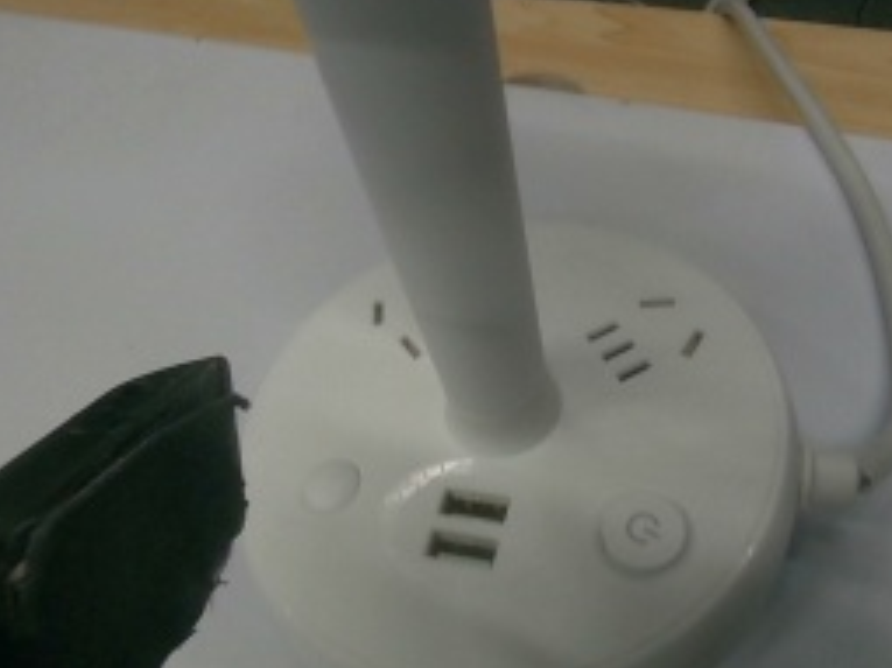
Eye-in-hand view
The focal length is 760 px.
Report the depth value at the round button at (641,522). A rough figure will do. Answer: About 6 inches.
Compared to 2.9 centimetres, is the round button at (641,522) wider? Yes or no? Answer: no
